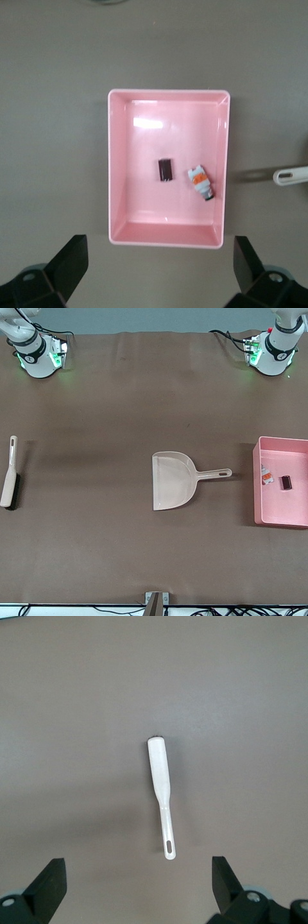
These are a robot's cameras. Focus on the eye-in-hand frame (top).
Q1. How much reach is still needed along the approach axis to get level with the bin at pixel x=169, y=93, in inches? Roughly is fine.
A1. 14 inches

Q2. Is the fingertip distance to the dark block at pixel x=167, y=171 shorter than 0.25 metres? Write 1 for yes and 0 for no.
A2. 0

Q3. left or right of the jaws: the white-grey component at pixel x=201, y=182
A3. Right

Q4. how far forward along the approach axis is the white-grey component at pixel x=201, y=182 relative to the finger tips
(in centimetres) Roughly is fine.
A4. 42 centimetres

